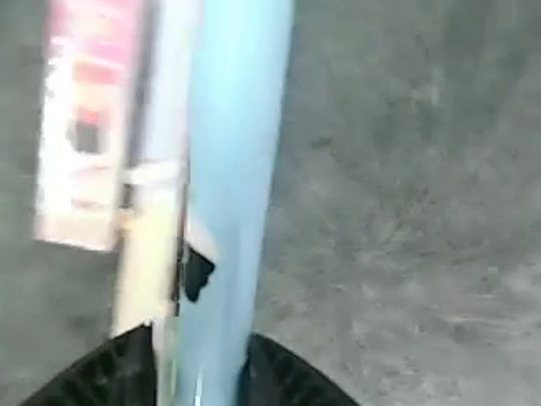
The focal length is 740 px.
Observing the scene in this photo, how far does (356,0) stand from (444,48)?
2.1cm

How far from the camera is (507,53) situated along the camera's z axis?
156 millimetres

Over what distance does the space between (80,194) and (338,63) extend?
0.06 metres

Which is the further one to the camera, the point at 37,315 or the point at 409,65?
the point at 37,315

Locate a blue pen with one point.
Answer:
[239, 38]

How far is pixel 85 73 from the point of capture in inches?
5.71

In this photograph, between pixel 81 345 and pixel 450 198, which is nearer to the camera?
pixel 450 198

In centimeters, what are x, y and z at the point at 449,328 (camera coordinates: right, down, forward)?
(4.5, 3.2, 18.7)

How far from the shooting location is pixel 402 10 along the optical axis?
0.500ft

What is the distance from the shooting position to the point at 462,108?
16.1 centimetres

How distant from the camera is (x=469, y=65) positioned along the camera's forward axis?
0.16 meters

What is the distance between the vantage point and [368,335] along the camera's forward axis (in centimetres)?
18.9

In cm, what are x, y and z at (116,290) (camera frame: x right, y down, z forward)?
(-3.8, 2.2, 18.3)

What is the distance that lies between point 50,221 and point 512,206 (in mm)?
103

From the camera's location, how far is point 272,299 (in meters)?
0.18

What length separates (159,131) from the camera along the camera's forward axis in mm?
153

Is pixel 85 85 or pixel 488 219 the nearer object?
pixel 85 85

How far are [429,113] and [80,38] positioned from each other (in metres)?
0.07
